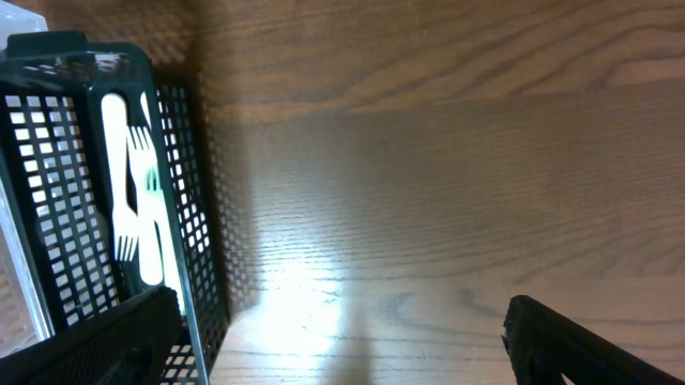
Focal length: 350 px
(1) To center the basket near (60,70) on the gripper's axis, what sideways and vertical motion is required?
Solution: 21.0 centimetres to the left; 4.7 centimetres up
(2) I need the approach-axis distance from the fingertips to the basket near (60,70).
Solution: 19.8 centimetres
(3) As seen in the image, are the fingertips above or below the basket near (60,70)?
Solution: below
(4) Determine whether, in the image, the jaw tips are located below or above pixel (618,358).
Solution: above
